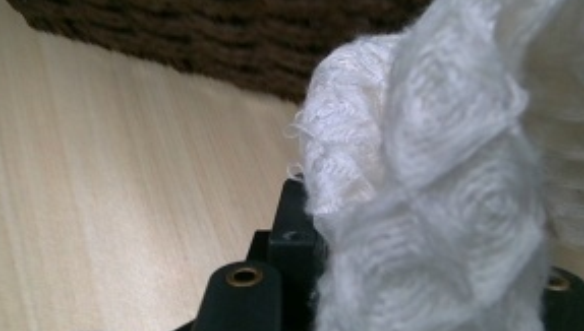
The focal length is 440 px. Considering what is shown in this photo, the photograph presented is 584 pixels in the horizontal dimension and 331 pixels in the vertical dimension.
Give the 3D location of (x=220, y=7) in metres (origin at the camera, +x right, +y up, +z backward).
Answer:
(-0.021, 0.048, -0.136)

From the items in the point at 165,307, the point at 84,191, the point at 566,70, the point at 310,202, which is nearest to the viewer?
the point at 566,70

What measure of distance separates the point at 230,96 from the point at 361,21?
7.3 centimetres

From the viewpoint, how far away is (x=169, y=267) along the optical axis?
0.476 feet

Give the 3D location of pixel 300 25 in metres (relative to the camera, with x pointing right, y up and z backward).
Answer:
(0.003, 0.041, -0.131)

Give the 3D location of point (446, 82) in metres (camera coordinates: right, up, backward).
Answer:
(0.020, 0.011, -0.056)

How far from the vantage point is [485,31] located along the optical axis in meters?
0.055

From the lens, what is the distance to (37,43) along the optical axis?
0.665ft

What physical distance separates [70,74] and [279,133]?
9.5 cm

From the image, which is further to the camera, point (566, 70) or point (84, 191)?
point (84, 191)

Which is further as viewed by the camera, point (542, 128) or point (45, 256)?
point (45, 256)

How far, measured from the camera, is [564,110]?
60 millimetres

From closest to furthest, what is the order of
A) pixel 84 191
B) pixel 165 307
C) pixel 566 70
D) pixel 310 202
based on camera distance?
pixel 566 70, pixel 310 202, pixel 165 307, pixel 84 191

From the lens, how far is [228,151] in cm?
16.5

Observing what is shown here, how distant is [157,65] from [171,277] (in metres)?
0.092

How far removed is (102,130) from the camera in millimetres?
176

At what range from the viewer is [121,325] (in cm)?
13.7

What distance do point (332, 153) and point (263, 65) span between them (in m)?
0.087

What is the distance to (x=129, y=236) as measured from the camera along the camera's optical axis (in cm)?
15.2

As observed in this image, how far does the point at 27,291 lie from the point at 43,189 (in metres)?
0.037

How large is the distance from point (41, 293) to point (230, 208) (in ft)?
0.212

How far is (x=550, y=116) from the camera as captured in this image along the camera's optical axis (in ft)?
0.199

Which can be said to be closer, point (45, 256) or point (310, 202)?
point (310, 202)
